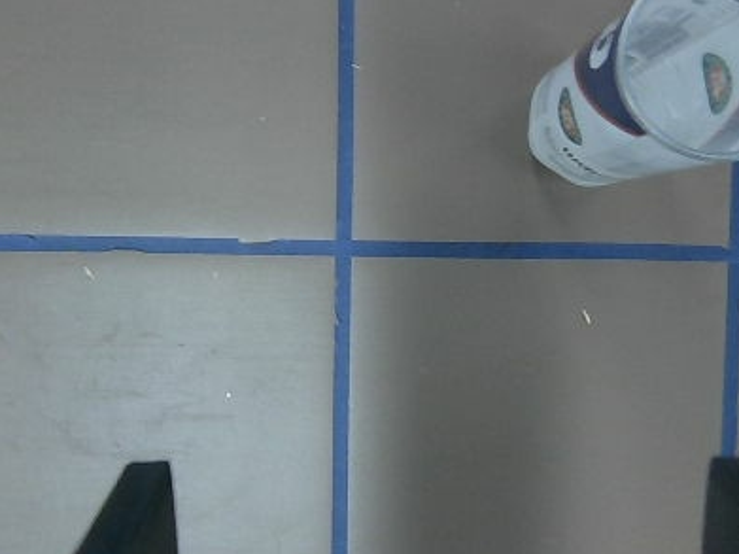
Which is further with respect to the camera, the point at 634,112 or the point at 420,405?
the point at 420,405

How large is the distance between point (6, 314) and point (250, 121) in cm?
18.7

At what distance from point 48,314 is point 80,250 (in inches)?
1.71

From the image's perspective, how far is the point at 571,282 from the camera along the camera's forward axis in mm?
534

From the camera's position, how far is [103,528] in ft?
0.400

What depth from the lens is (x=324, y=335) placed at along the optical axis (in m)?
0.535

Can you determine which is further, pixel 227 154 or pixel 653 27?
pixel 227 154

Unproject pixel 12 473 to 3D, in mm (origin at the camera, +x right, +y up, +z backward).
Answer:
(-217, -119, -539)

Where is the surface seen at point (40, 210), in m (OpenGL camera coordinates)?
(-0.196, 0.040, -0.528)

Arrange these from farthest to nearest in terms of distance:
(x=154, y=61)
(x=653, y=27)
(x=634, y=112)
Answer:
(x=154, y=61) → (x=653, y=27) → (x=634, y=112)

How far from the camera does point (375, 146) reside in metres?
0.528

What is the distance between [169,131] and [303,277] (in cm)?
11.8

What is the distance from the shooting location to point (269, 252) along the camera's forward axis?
0.531m

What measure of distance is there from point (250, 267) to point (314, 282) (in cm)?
4.0

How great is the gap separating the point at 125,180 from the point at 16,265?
0.274 ft

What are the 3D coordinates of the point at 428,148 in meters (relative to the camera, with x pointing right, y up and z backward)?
(0.035, 0.077, -0.528)

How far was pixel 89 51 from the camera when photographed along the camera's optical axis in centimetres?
52.2

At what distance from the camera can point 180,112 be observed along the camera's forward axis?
20.67 inches

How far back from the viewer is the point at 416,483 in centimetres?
54.2

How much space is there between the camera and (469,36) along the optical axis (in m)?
0.524

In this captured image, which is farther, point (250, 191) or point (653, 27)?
point (250, 191)

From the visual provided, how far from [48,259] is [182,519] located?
0.177m

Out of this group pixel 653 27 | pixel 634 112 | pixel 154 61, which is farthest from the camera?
pixel 154 61
